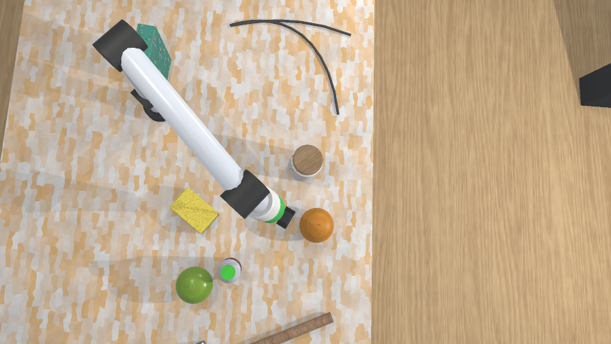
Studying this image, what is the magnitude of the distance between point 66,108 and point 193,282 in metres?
0.519

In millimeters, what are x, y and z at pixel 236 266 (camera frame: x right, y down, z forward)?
(-149, 203, 899)

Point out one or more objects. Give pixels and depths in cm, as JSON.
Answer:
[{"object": "jar", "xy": [305, 162], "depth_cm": 93.6}, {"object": "bottle", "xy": [229, 270], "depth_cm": 87.2}, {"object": "sponge", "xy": [194, 210], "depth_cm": 96.4}]

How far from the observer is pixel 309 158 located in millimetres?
938

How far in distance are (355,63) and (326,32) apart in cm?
11.1

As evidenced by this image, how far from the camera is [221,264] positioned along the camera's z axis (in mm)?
900

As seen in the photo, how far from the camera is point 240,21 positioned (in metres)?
1.077

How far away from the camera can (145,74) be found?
617 mm

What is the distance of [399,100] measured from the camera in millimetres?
1825

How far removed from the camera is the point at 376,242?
172.0 cm

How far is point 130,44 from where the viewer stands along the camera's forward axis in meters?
0.616

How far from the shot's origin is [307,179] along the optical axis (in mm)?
1011

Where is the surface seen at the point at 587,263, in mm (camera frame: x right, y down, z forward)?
(1226, 399, 1819)

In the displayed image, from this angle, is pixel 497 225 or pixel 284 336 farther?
pixel 497 225

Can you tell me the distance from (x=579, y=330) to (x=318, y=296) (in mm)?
1412

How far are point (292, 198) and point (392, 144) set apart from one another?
0.881 meters

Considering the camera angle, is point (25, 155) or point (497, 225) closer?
point (25, 155)

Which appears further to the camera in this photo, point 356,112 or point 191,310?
point 356,112
